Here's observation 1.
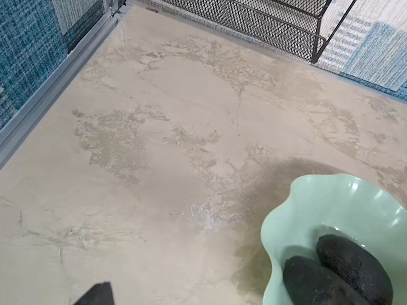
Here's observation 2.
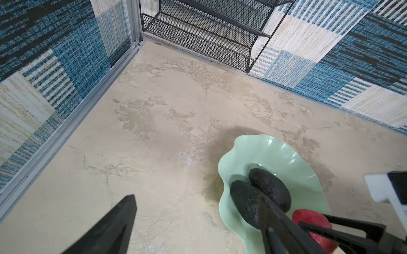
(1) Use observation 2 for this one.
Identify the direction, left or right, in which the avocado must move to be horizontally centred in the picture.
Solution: left
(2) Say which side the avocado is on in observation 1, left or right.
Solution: right
